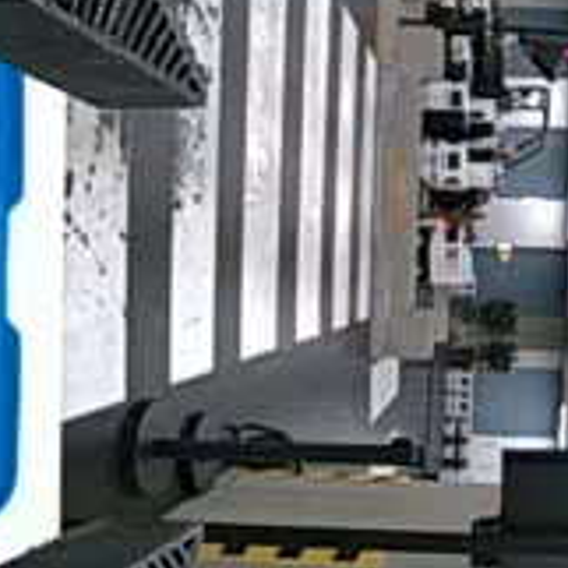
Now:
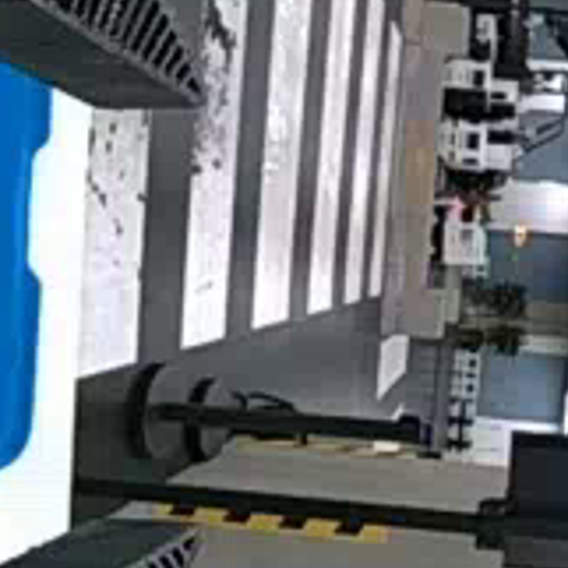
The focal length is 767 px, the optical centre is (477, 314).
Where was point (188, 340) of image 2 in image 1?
[177, 375]
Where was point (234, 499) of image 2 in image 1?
[230, 532]
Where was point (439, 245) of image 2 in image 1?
[425, 265]
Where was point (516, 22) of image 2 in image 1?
[491, 42]
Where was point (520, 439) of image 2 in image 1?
[511, 456]
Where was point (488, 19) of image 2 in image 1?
[462, 40]
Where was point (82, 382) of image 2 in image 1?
[69, 424]
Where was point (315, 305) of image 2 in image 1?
[303, 332]
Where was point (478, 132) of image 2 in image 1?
[458, 151]
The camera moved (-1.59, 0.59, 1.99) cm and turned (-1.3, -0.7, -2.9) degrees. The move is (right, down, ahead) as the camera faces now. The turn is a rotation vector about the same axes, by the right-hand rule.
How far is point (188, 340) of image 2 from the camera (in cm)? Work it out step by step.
Match in image 1: (177, 375)
Lens distortion: small
With the camera's turn undone = (177, 375) rotated by (1.3, 0.7, 2.9) degrees = (186, 342)
Shift in x = 186 - 188 = -2 px, too small to triangulate
Depth by eye ~ 274.9 cm
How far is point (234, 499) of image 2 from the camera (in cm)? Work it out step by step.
Match in image 1: (230, 532)
Lens distortion: small
With the camera's turn undone = (230, 532) rotated by (1.3, 0.7, 2.9) degrees = (232, 500)
Shift in x = 232 - 234 = -2 px, too small to triangulate
Depth by eye ~ 177.2 cm
